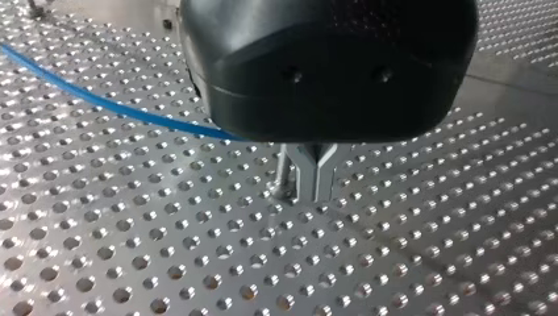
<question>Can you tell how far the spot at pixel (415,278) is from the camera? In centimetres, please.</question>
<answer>~23.4 centimetres.</answer>
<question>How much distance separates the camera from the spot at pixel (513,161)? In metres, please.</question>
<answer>~0.325 metres.</answer>
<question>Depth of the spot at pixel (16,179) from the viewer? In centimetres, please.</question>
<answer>~24.7 centimetres.</answer>
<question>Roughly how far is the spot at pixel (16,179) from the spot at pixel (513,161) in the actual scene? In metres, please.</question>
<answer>~0.360 metres.</answer>
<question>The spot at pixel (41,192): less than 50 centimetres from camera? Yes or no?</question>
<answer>Yes.</answer>
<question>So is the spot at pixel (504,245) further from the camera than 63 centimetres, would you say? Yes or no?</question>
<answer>No.</answer>
